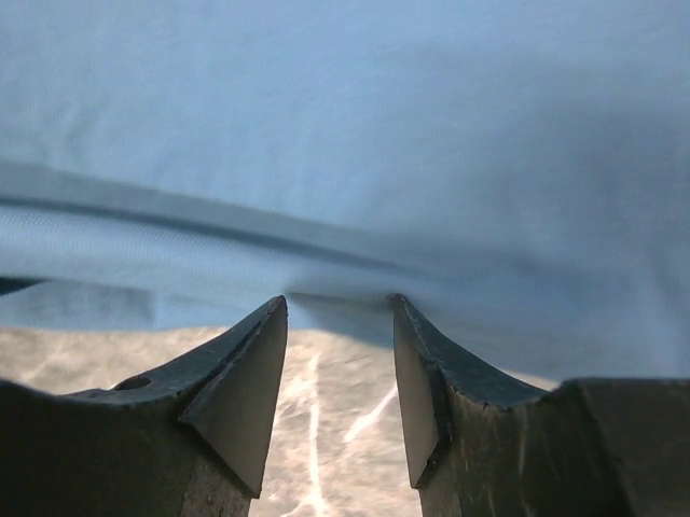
depth of pixel x=540, y=107
Answer:
approx. 143mm
depth of pixel x=83, y=321
Answer:
approx. 199mm
depth of pixel x=656, y=112
Answer:
approx. 138mm
depth of pixel x=484, y=337
Answer:
approx. 175mm
